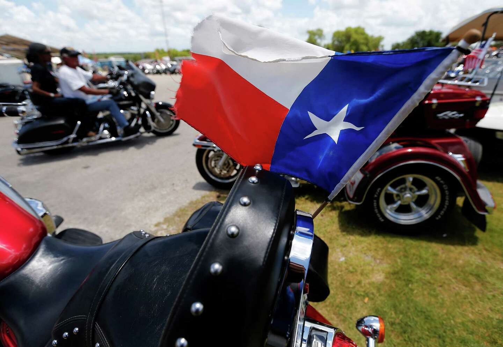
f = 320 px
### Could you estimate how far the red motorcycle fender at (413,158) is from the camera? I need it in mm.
1825 millimetres.

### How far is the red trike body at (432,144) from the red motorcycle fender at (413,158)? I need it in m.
0.203 metres.

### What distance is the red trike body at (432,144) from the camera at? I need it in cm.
191.9 centimetres.

